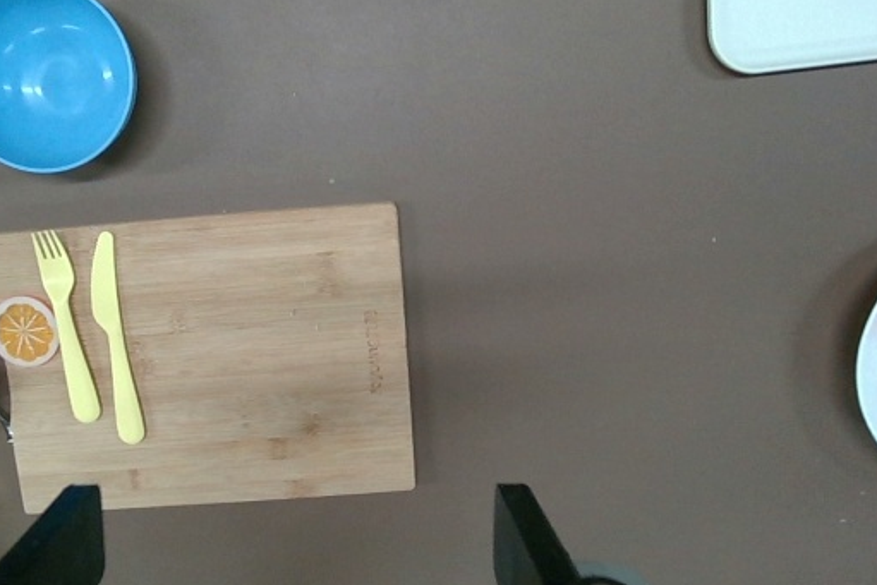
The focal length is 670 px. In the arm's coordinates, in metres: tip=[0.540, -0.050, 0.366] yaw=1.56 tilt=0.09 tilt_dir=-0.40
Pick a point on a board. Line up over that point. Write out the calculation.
Board: at (253, 345)
Going straight down, the gripper lands at: (345, 246)
Offset right in the picture: about -0.075 m
Offset up in the picture: about -0.080 m
Picture right, in the arm's axes = (cos(yaw), sin(yaw)) = (cos(1.56), sin(1.56)) = (0.011, 1.000)
Picture up, in the arm's axes = (-sin(yaw), cos(yaw)) = (-1.000, 0.011)
Move = offset right * picture right + offset up * picture up = -0.075 * (0.011, 1.000) + (-0.080) * (-1.000, 0.011) = (0.079, -0.076) m
Goal = tip + move = (0.540, -0.050) + (0.079, -0.076) = (0.619, -0.126) m
Length of the move = sqrt(0.079^2 + (-0.076)^2) = 0.110 m
Already lined up (within 0.02 m)? 0.110 >= 0.02, so no
